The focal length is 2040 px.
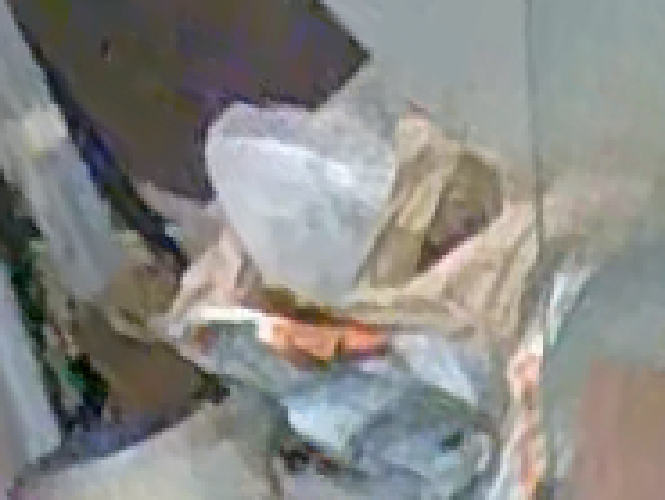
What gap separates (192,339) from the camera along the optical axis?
108.2 centimetres

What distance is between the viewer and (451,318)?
106.3cm

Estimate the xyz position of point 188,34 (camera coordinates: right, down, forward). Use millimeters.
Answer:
(-120, -179, 1694)

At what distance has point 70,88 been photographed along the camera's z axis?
1.635 metres

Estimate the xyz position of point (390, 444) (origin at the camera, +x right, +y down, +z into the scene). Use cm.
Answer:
(3.1, 10.6, 111.2)

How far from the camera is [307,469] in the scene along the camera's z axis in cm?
117.2

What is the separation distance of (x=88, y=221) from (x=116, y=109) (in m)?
0.101

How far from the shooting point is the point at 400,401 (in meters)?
1.099

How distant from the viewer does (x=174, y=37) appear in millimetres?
1689

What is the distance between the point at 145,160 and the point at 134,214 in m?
0.047

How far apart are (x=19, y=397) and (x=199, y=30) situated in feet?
1.230

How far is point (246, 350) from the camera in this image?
3.513 ft

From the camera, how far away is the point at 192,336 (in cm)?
108.0

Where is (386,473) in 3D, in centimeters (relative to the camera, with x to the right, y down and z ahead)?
(3.0, 12.3, 112.6)

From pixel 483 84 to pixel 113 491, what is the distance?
2.003 ft

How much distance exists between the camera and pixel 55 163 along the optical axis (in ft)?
5.292
